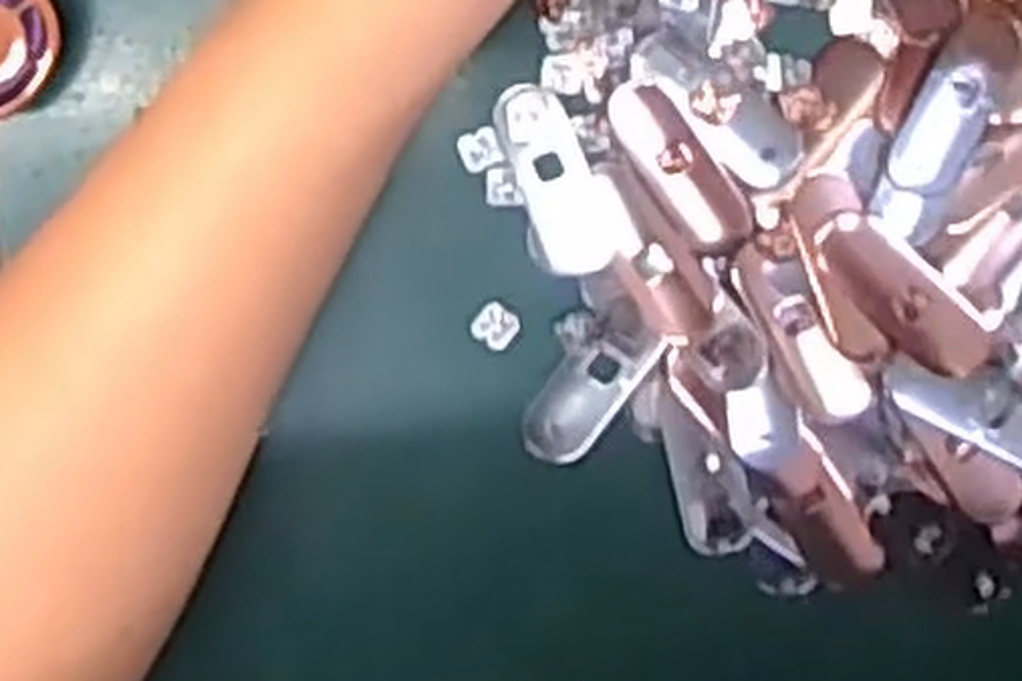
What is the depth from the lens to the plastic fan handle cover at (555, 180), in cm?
38.1
